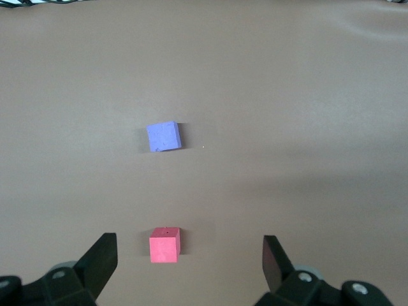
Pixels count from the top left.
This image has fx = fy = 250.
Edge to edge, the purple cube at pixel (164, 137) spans 6.9 centimetres.
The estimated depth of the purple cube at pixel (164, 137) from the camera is 53.4 centimetres.
